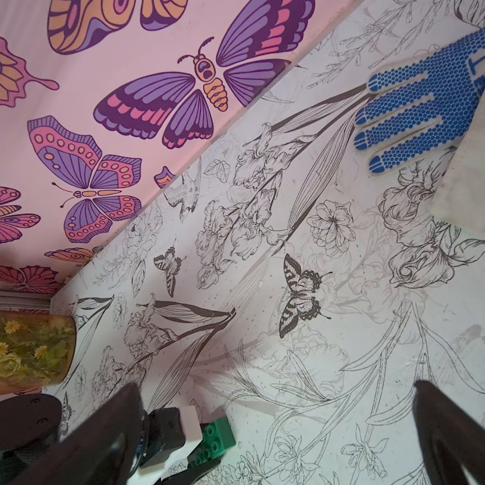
**The blue dotted glove at (443,98): still ahead of the fingertips after they advance 100 mm in the direction they face?**
Yes

**Looking at the wrist camera feed, what's the up/down separation between the green brick at (217,435) and the gripper's pointing line? I need it in millimetres. Reply in plain English.**
245 mm down in the tool frame.

**Need to align with the blue dotted glove at (443,98): what's my horizontal and vertical correction? I need it in millimetres. Reply in plain English.**
Jog 159 mm right and 84 mm up.

**Sideways move to line up with the green brick at (217,435), please. I need it in millimetres. Reply in plain English.**
For the green brick at (217,435): 71 mm left.

